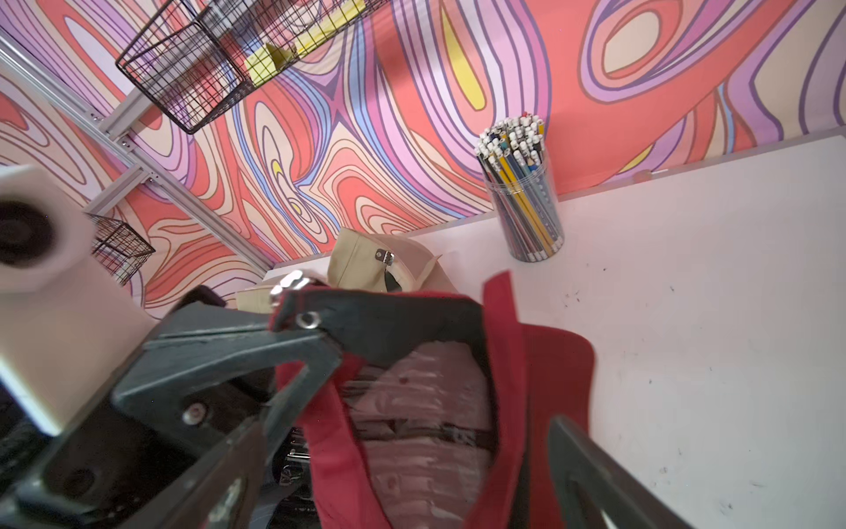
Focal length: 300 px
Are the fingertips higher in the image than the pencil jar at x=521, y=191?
No.
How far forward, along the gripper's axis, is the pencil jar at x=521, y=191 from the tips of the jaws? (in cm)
31.8 centimeters more.
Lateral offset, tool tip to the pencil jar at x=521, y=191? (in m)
Looks like 0.142 meters to the right.
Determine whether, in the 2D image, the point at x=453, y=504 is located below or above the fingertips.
The point at x=453, y=504 appears below the fingertips in the 2D image.
